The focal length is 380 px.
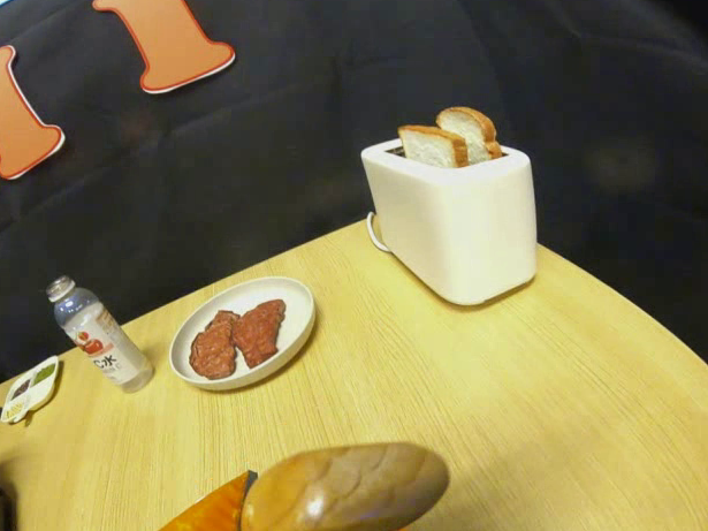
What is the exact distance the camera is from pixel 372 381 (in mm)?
338

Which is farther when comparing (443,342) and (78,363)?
(78,363)

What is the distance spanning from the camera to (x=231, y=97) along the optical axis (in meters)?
0.531

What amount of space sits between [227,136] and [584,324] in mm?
582

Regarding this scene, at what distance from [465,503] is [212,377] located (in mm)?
318

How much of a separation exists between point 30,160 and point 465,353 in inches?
28.60

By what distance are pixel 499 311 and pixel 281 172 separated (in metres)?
0.436

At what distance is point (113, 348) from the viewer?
1.259 feet

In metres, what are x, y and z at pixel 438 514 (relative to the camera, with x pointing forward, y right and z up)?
(0.202, 0.072, -0.190)

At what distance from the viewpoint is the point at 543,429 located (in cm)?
23.9

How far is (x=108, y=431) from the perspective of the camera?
353mm

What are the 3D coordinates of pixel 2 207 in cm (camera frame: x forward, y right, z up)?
(43.8, -61.2, 15.3)

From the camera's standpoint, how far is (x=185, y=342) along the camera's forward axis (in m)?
0.457

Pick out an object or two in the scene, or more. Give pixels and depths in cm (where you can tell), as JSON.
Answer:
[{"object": "wooden spoon", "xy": [343, 501]}, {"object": "bench", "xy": [510, 409], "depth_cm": 26.7}]

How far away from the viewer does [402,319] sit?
409 mm

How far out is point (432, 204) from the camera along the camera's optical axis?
0.336 meters

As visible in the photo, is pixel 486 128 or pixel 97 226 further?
pixel 97 226

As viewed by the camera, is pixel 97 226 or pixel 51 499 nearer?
pixel 51 499
